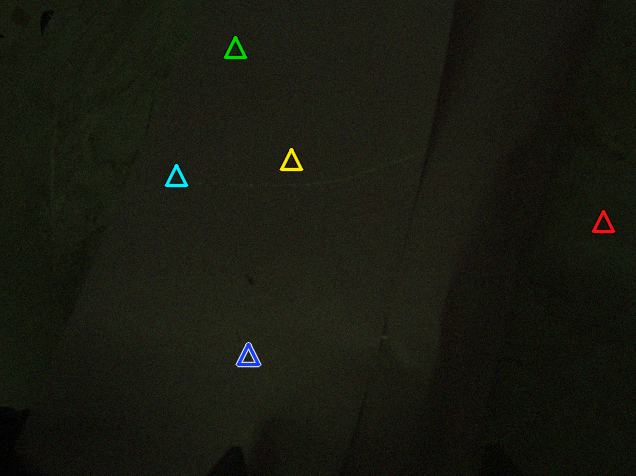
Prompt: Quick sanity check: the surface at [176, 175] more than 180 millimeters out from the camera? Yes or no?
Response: No.

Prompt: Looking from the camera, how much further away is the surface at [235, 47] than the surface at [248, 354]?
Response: About 38 millimeters.

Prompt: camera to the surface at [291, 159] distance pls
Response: About 113 millimeters.

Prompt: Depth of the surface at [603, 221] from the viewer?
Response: About 131 millimeters.

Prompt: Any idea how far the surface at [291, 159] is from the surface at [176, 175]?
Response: About 46 millimeters.

